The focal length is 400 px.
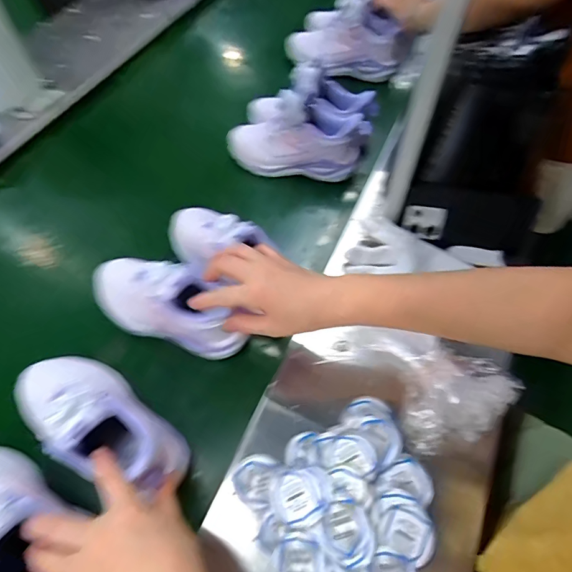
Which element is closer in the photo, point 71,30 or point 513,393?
point 513,393

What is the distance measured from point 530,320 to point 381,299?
0.410ft

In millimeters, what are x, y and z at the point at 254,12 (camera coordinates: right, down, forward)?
(-81, -716, 1041)

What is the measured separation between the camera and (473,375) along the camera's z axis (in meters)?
0.426

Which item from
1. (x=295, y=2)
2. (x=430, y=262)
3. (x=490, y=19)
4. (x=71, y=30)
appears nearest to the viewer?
(x=430, y=262)

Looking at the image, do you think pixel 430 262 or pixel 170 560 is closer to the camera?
pixel 170 560

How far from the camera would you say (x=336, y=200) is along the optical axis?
2.174 feet

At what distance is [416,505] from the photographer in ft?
1.199

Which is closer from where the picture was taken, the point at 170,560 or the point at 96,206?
the point at 170,560

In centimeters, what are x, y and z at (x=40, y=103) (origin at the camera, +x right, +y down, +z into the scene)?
(-43.8, -32.6, 71.0)

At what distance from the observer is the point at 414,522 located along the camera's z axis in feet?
1.180

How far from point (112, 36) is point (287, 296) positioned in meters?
0.819

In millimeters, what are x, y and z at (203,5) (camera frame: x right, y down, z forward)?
(-213, -728, 1033)

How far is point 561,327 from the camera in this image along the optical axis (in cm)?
33.6

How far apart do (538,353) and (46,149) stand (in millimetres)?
751

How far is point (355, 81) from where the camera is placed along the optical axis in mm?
816

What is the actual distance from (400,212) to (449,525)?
0.385 metres

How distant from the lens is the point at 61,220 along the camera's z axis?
0.656m

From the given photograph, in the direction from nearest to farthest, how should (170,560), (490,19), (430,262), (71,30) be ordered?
1. (170,560)
2. (430,262)
3. (490,19)
4. (71,30)

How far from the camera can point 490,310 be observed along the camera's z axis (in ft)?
1.135

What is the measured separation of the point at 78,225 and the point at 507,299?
63.5cm

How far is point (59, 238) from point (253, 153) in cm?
35.0

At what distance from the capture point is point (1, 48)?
66.5 centimetres
